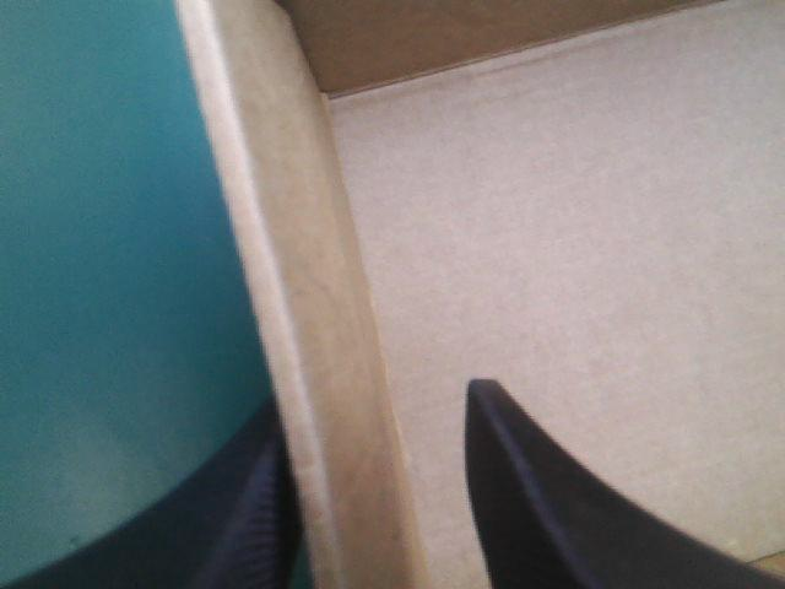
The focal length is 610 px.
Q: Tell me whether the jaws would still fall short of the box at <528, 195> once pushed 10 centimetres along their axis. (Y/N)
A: N.
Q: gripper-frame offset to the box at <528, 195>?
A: Right by 4.0 centimetres, up by 2.8 centimetres, forward by 7.1 centimetres.
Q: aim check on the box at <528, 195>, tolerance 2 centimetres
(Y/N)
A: N.
